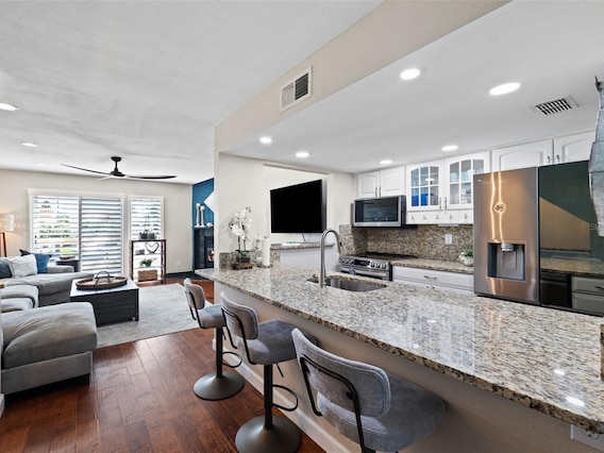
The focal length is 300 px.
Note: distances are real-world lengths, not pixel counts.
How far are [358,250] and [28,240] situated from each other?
650 cm

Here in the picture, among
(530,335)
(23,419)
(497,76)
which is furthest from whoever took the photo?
(23,419)

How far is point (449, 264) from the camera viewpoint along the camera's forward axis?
350cm

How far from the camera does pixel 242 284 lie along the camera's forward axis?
2.19 metres

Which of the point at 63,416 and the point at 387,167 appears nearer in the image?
the point at 63,416

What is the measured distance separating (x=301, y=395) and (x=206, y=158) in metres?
3.94

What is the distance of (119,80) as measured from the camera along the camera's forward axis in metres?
2.16

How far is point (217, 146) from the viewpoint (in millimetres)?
3159

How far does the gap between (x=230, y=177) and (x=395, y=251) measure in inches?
101

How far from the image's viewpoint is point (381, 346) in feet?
3.64

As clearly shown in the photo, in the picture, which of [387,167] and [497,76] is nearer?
[497,76]

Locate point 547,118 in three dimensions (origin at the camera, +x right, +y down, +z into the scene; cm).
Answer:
(176, -78, 224)

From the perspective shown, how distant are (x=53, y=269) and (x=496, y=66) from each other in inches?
263

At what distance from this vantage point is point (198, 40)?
1.73m

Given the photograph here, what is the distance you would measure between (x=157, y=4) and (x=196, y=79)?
2.47ft

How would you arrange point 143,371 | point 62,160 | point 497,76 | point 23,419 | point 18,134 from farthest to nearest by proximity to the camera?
point 62,160 → point 18,134 → point 143,371 → point 23,419 → point 497,76

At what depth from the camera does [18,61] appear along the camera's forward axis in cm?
188

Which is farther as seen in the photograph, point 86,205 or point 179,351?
point 86,205

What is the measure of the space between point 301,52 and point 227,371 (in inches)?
104

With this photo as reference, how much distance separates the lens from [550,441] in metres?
0.94

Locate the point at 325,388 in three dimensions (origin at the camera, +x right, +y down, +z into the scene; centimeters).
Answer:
(8, 56, 103)

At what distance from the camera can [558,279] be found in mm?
2357

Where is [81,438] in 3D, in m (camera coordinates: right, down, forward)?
(-1.38, 1.33, 1.81)
